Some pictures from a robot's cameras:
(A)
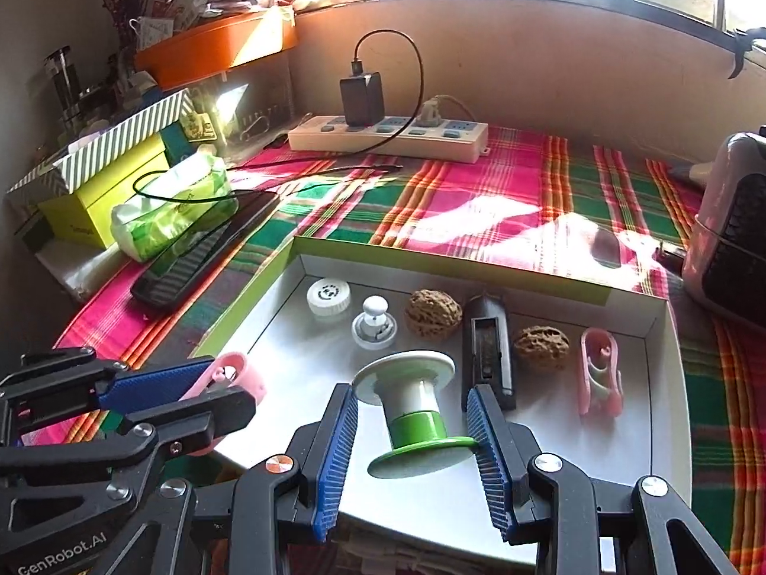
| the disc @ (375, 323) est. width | 2.5 cm. |
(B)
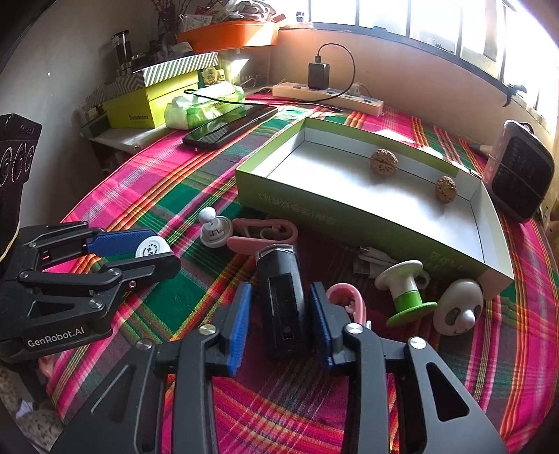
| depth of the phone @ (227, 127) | 28.3 cm. |
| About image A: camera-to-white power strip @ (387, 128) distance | 39.7 cm. |
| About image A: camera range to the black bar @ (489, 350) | 17.5 cm. |
